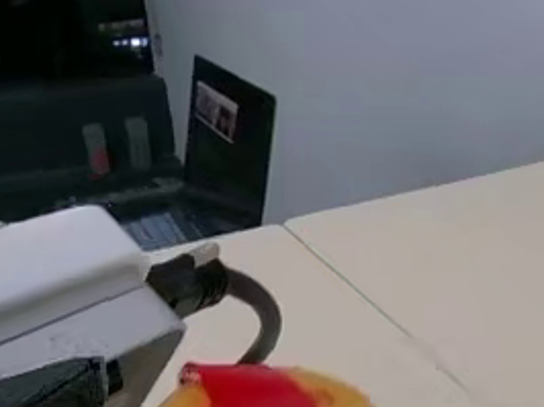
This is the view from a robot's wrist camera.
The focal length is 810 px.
What's the distance from my viewpoint to pixel <78, 403>? I need it in inches.
Roughly 3.2 inches.
what depth is pixel <125, 354> at
I need it in inches.
Roughly 4.7 inches.
how far apart pixel <475, 377> and pixel <115, 293>
I need it in inches.
Roughly 15.4 inches.
camera to pixel <475, 377> distance pls
I need it in inches.
Roughly 18.8 inches.
